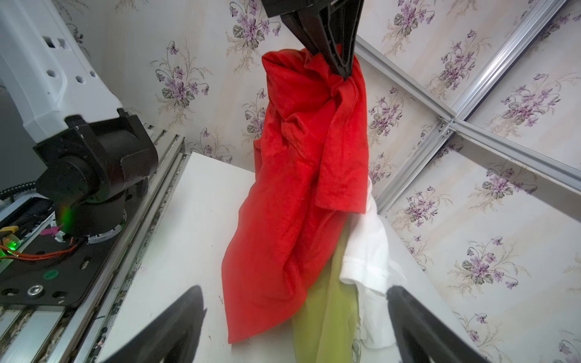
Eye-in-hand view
Is the Euclidean distance from the gripper fingertips to the white garment @ column 368, row 270 at most 300 millimeters? Answer in JSON. Answer: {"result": true}
If the gripper's fingertips can travel only 90 millimeters, is the red cloth @ column 311, row 152 out of reach? Answer in JSON. Answer: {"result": true}
